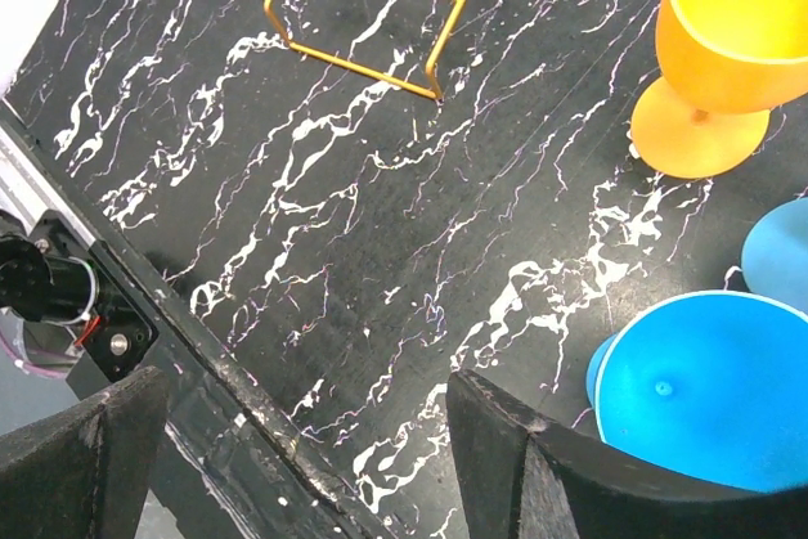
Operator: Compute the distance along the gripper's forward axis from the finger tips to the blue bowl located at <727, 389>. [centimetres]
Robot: 5.8 cm
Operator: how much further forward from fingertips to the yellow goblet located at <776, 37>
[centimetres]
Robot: 18.5 cm
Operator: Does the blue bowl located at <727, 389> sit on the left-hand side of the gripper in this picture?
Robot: no
